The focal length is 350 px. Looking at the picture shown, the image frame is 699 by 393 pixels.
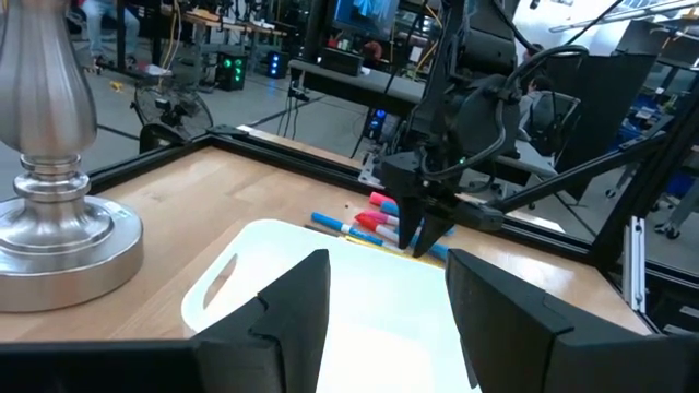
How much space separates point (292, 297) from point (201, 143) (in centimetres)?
60.8

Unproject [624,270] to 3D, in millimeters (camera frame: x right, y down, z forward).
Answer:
(421, 109, 542)

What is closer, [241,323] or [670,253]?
[241,323]

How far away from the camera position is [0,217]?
10.97 inches

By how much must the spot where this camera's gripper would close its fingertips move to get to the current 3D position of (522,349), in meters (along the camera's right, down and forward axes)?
(0.022, 0.009, -0.043)

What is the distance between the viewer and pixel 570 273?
55.7cm

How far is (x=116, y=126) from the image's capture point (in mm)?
2791

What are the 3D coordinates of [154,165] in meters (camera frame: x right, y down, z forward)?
(-0.287, -0.050, 0.509)

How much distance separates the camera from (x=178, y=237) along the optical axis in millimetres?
386

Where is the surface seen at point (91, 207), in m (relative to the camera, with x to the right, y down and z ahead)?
(-0.233, 0.007, 0.312)

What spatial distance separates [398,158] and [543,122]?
3.234 metres

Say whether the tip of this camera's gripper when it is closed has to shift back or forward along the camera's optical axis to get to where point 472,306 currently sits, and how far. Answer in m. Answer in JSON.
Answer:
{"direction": "back", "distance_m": 0.022}

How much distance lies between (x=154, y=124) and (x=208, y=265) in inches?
13.03

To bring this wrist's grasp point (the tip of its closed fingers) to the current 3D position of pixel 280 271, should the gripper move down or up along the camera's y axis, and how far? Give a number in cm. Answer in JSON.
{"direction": "down", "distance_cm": 3.7}

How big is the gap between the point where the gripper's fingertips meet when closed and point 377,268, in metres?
0.196

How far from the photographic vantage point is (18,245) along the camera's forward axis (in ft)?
0.859

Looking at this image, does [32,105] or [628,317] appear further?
[628,317]

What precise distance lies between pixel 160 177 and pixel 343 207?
0.267 meters

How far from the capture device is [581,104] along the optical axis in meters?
3.350

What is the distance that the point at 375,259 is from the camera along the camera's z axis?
0.987 feet

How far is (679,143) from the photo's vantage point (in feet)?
1.685

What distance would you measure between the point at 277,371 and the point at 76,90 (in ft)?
0.942

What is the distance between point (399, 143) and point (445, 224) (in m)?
0.193

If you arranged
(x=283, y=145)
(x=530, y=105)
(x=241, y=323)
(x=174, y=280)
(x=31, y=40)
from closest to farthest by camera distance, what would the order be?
(x=241, y=323) → (x=31, y=40) → (x=174, y=280) → (x=283, y=145) → (x=530, y=105)

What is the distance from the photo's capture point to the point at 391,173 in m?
0.403

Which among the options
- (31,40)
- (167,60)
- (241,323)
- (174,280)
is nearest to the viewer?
(241,323)
